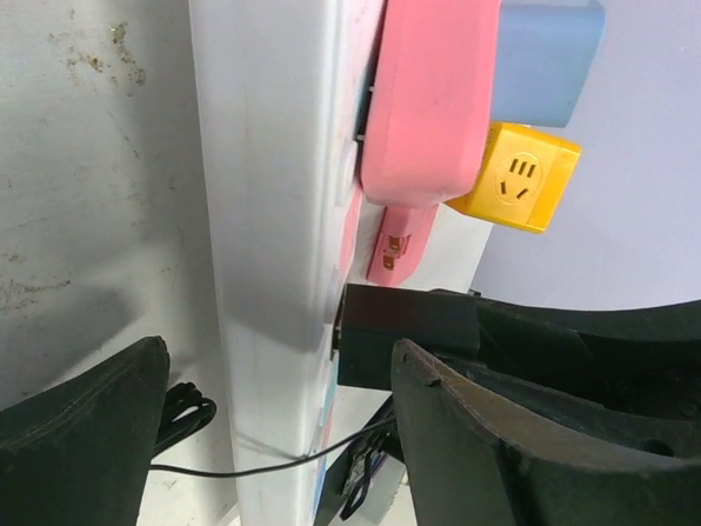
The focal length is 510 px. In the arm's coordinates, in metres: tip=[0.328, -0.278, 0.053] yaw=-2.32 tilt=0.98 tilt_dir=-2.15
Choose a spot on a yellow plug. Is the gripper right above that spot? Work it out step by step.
Yellow plug: at (531, 159)
Spot straight below the gripper: (277, 346)
Offset right in the image ≈ 0.236 m
Offset up in the image ≈ -0.039 m (measured parallel to the ground, though from here the point appears above the landing spot)
Image right, in the arm's axes = (cos(yaw), sin(yaw)) = (cos(-2.32), sin(-2.32)) = (-0.681, -0.732)
Image up, in the arm's axes = (-sin(yaw), cos(yaw)) = (0.732, -0.681)
Move = offset right · image right + offset up · image up = 0.236 · (-0.681, -0.732) + (-0.039) · (0.732, -0.681) = (-0.189, -0.146) m
New position = tip + move = (0.328, -0.278) + (-0.189, -0.146) = (0.139, -0.424) m
Distance to move = √((-0.189)² + (-0.146)²) = 0.239 m
Lined up (within 0.02 m)? 0.239 ≥ 0.02, so no
